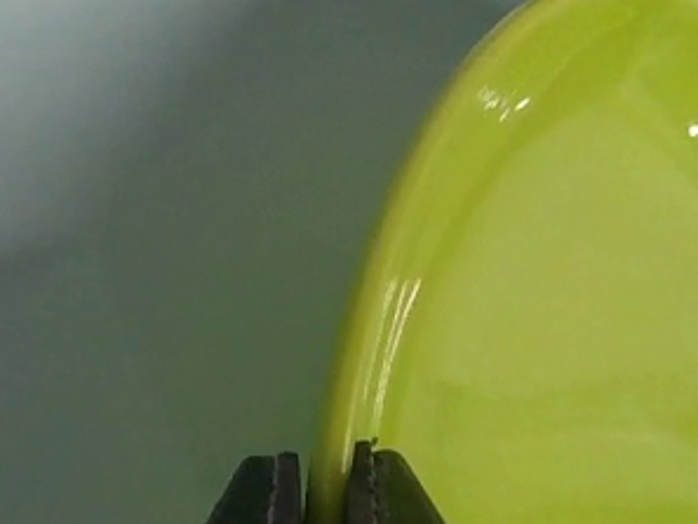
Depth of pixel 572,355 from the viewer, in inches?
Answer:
5.9 inches
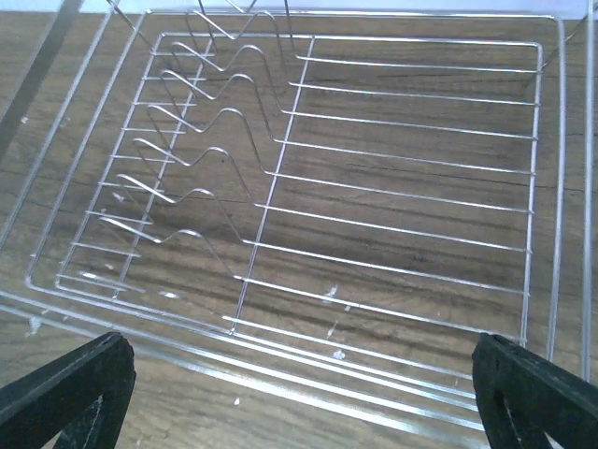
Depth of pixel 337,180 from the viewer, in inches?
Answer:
12.7 inches
